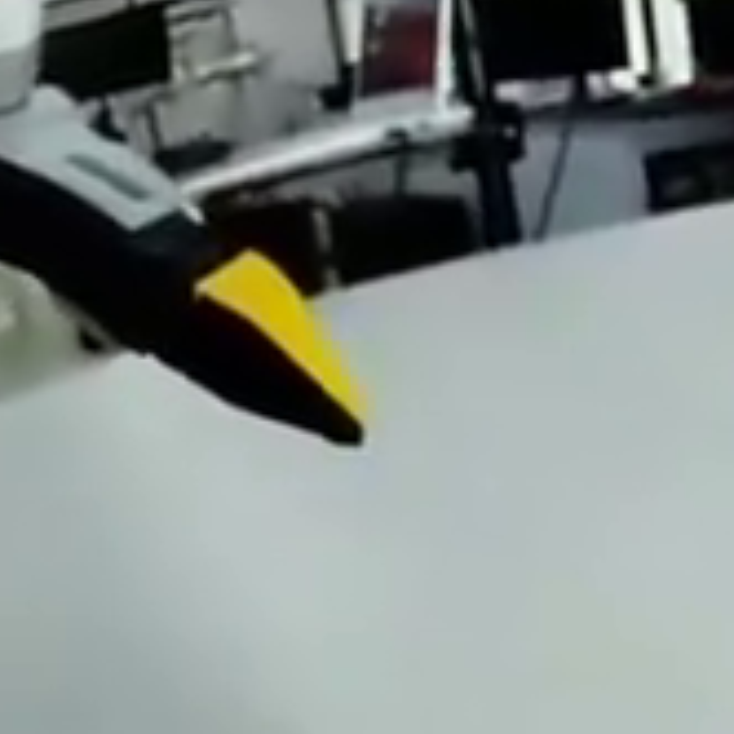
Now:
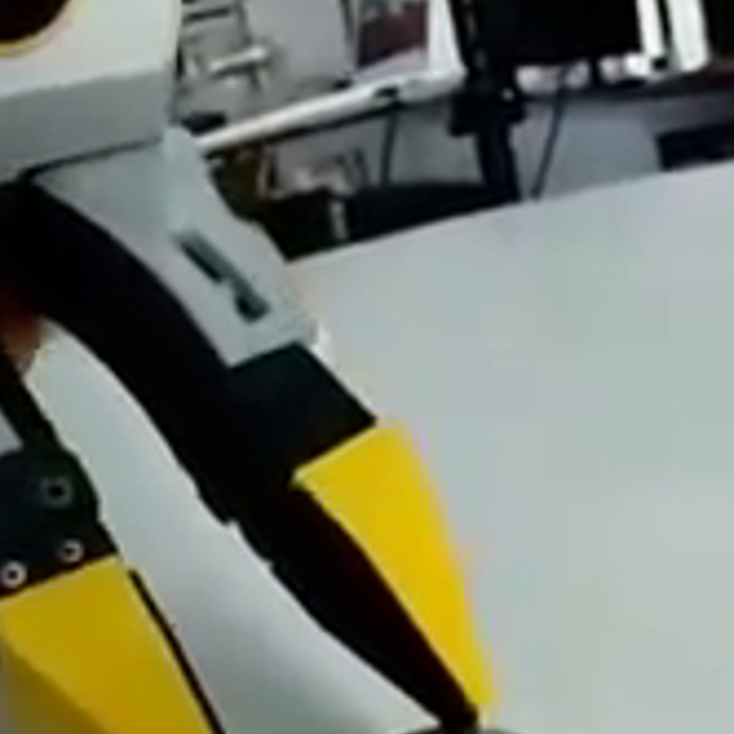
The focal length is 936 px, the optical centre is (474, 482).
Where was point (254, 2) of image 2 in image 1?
[241, 7]
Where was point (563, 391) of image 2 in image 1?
[584, 459]
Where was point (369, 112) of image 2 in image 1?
[377, 153]
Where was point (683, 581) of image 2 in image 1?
[710, 663]
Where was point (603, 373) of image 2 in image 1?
[621, 441]
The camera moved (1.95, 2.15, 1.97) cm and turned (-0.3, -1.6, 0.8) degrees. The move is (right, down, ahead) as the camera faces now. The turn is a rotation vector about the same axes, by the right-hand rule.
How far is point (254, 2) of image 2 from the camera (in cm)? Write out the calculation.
Same point in image 1: (241, 7)
Lens distortion: too large to triangulate
Estimated depth ≈ 426.3 cm
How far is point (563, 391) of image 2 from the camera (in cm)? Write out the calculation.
Same point in image 1: (584, 459)
Lens distortion: small
Without the rotation = (584, 459) rotated by (0.3, 1.6, -0.8) degrees = (610, 452)
Shift in y = 452 − 391 = 61 px
Pixels from centre = 452 − 482 = -30 px
Depth = (focal length × move down − pixels from centre × move ahead) / shift = (936 × 2.15 − (-30) × 1.97) / 61 = (2012.4 − (-59.1)) / 61 = 2071.5 / 61 = 34.0 cm
